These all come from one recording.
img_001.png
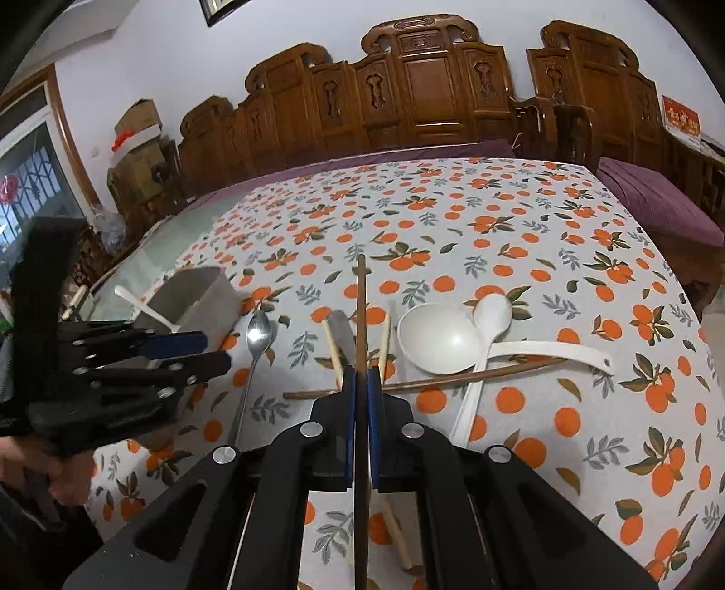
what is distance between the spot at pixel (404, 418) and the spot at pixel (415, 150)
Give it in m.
1.144 m.

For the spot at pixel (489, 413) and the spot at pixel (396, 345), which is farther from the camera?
The spot at pixel (396, 345).

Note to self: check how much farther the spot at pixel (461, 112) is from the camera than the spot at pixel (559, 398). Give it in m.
0.751 m.

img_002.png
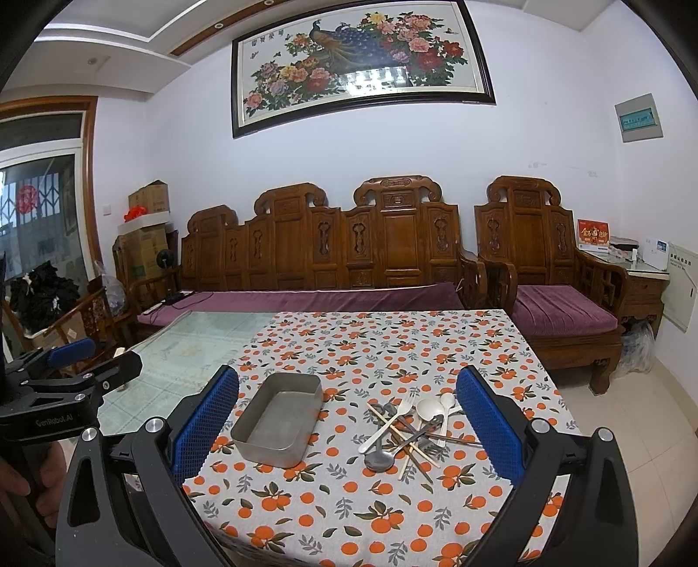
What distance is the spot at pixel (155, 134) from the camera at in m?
1.751 m.

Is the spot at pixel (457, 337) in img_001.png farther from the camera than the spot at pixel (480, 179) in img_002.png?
No.

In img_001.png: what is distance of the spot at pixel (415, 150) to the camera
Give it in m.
0.993 m.

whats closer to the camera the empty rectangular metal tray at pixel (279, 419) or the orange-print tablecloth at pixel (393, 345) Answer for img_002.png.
The empty rectangular metal tray.

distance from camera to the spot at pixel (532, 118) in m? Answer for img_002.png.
1.116 m.

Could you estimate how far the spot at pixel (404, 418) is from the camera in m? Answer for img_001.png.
0.089 m.

